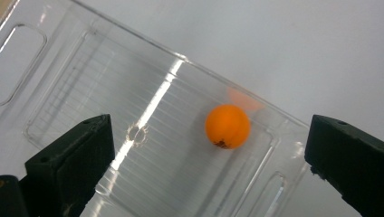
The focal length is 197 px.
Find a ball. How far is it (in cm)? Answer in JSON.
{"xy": [227, 126], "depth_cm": 16.4}
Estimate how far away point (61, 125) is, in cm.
23.6
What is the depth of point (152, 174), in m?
0.21
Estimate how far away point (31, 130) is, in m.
0.24
